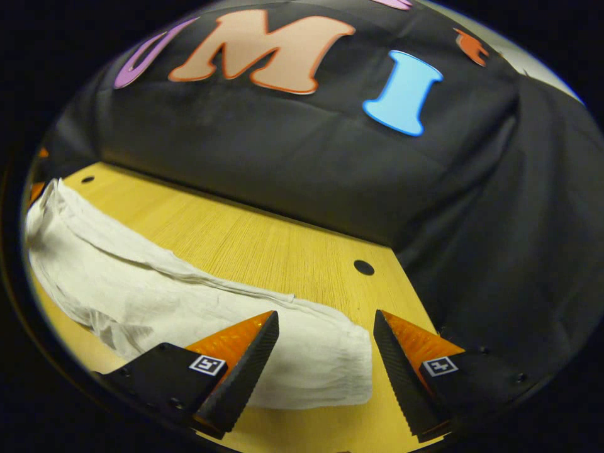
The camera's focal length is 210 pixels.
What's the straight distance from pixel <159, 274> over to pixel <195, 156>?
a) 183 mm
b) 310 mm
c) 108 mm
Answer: b
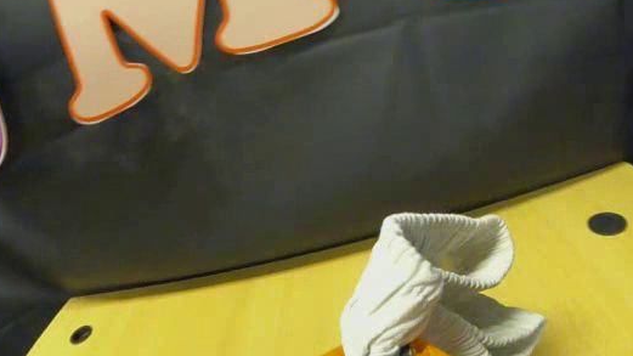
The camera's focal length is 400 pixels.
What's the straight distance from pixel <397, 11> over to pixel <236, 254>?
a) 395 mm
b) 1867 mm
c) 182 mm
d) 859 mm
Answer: a
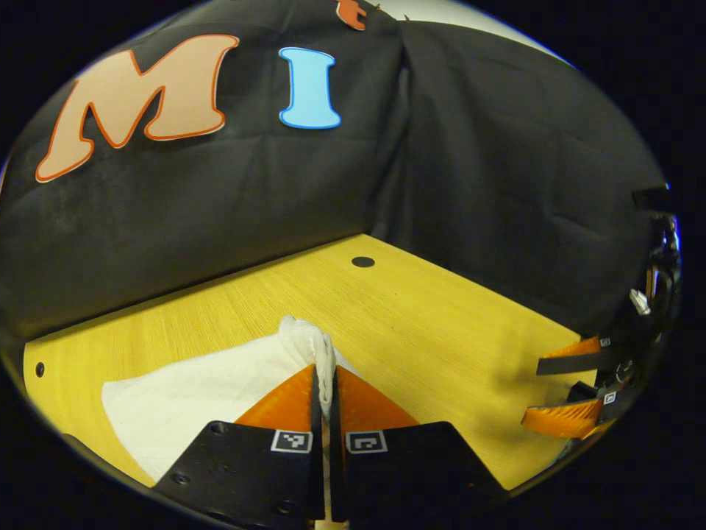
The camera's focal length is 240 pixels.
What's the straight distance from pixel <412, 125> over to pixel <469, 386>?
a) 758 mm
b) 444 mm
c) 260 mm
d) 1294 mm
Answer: a
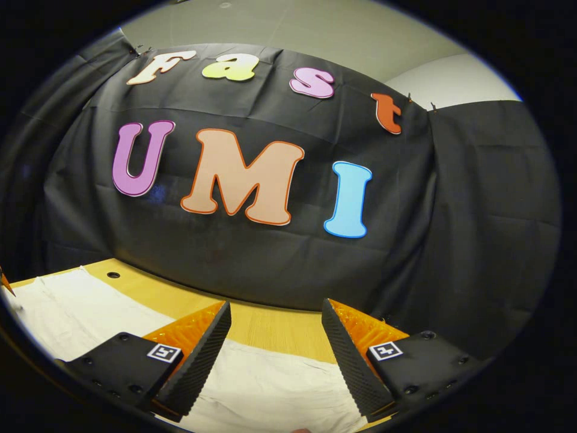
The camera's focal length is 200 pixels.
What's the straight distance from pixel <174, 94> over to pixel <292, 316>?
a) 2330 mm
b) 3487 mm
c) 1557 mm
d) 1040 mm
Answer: d
